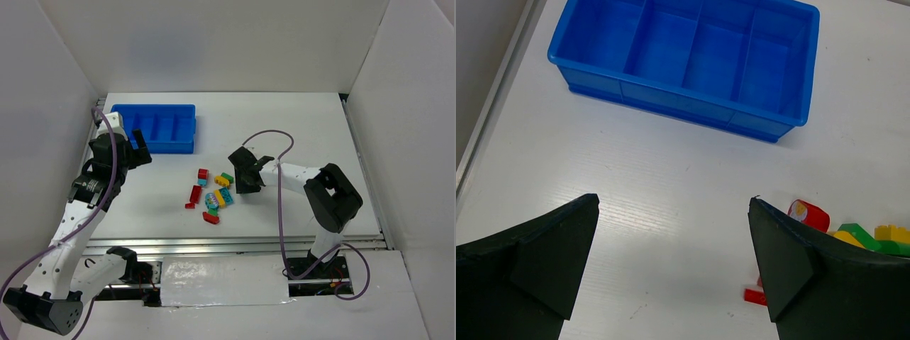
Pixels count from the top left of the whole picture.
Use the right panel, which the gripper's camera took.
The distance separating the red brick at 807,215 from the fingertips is 0.27 m.
